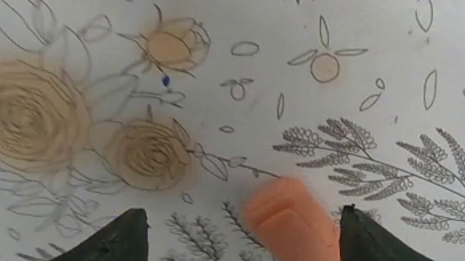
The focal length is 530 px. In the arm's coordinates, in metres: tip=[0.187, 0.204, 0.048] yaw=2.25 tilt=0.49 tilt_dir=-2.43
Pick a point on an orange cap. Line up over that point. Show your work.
Orange cap: at (293, 233)
Where the gripper would land: (246, 172)
Error right in the picture ≈ 0.016 m
Error up in the picture ≈ -0.017 m
Picture right, in the arm's axes = (cos(yaw), sin(yaw)) = (cos(2.25), sin(2.25)) = (-0.628, 0.778)
Picture up, in the arm's axes = (-sin(yaw), cos(yaw)) = (-0.778, -0.628)
Move = error right · picture right + error up · picture up = 0.016 · (-0.628, 0.778) + (-0.017) · (-0.778, -0.628) = (0.003, 0.023) m
New position = tip + move = (0.187, 0.204) + (0.003, 0.023) = (0.190, 0.227) m
Distance to move = √(0.003² + 0.023²) = 0.023 m
Lined up to begin with (within 0.02 m)? 0.023 ≥ 0.02, so no
